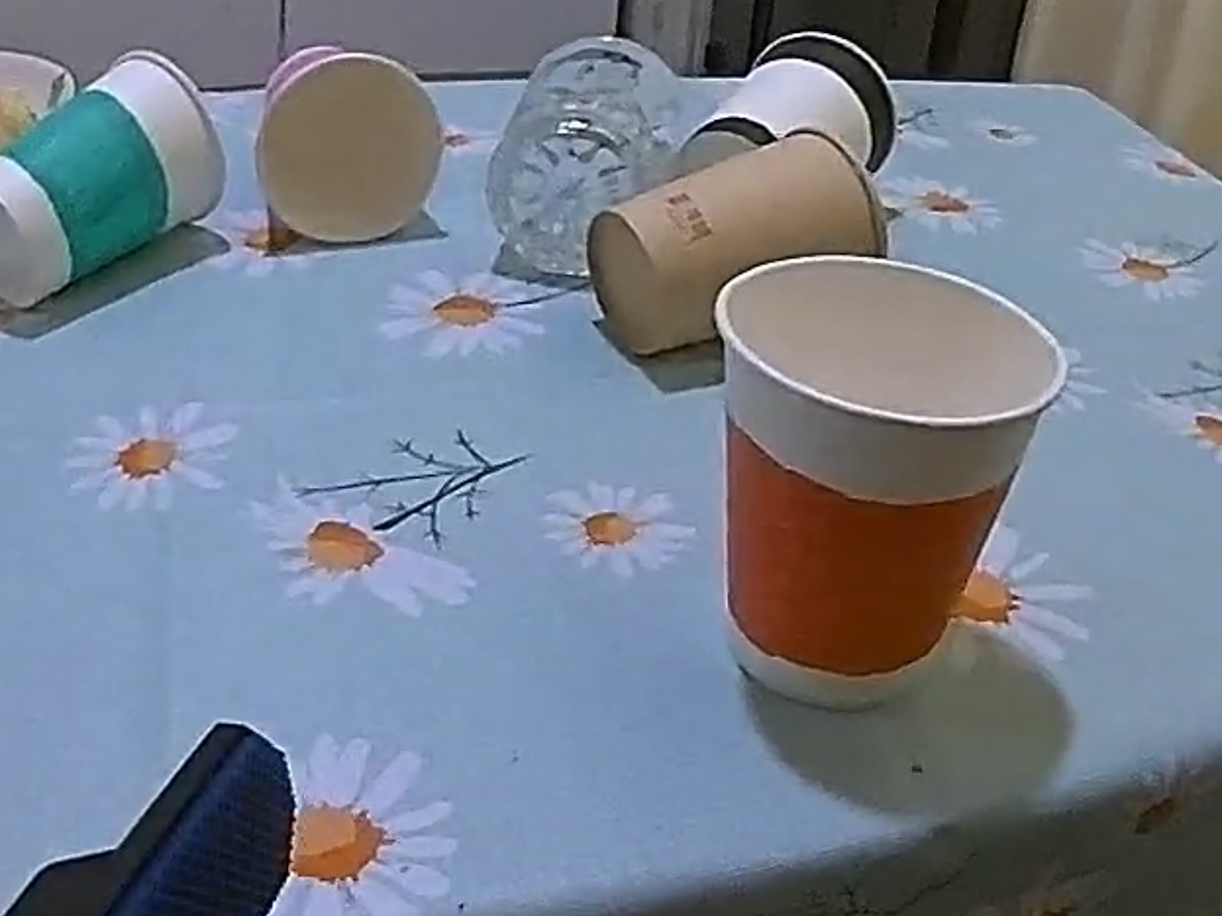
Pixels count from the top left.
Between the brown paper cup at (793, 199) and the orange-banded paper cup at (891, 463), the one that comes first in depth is the orange-banded paper cup.
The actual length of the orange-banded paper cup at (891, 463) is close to 0.103 m.
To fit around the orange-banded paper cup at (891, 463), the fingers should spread 0.062 m.
